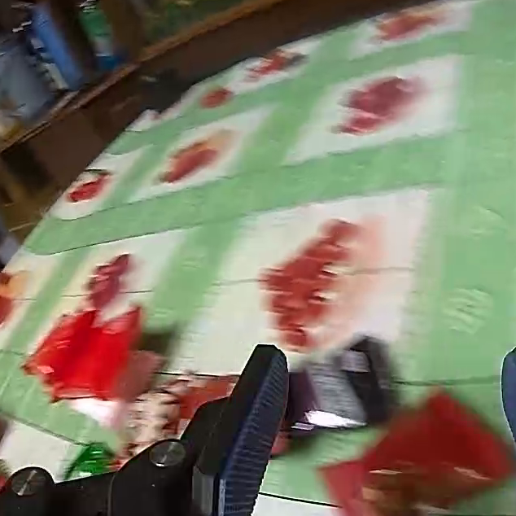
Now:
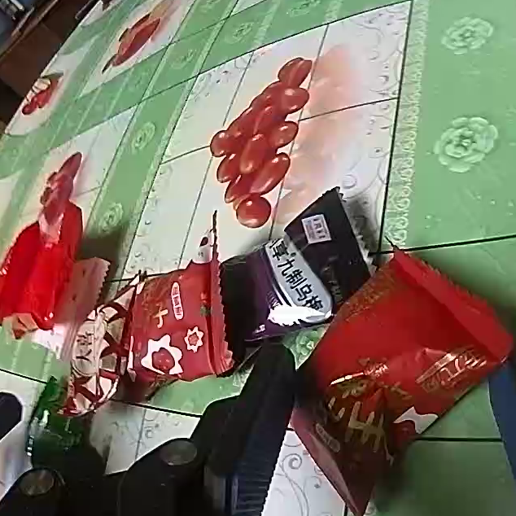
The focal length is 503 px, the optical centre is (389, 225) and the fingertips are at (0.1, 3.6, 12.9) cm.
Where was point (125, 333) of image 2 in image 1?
[177, 416]
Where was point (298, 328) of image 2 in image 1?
[334, 431]
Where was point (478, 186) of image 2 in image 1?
[472, 342]
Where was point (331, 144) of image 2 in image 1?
[364, 297]
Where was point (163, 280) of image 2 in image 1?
[215, 380]
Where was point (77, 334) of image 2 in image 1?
[127, 409]
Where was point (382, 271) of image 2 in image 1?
[400, 396]
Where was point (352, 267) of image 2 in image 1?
[376, 392]
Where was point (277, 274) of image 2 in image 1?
[316, 389]
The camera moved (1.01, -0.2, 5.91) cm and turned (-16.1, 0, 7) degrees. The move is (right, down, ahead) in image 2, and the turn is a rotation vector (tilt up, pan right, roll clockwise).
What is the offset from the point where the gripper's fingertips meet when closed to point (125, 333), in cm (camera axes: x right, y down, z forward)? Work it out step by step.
In image 1: (177, 416)
Lens distortion: too large to triangulate
Depth by eye ≈ 17.6 cm
Right of the camera ≈ -10.5 cm
Down from the camera ≈ 4.3 cm
From the fingertips = (right, down, depth) - fingertips = (-10.5, 4.3, 17.6) - (0.1, 3.6, 12.9) = (-10.6, 0.7, 4.7) cm
Would closing now pinch that exact spot? no
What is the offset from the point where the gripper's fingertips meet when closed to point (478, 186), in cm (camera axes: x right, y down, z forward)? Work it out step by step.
In image 1: (472, 342)
Lens distortion: small
Without the rotation = (472, 342) rotated by (16.1, 0, -7) degrees = (475, 188)
Parallax in x = 475 - 478 = -3 px, too small to triangulate
Depth by eye ≈ 15.8 cm
Right of the camera = (x - centre x) · depth / focal length = (478 - 389) · 15.8 / 503 = 2.8 cm
Down from the camera = (y - centre y) · depth / focal length = (186 - 225) · 15.8 / 503 = -1.2 cm
From the fingertips = (right, down, depth) - fingertips = (2.8, -1.2, 15.8) - (0.1, 3.6, 12.9) = (2.7, -4.8, 2.9) cm
Would closing now pinch that exact spot? no
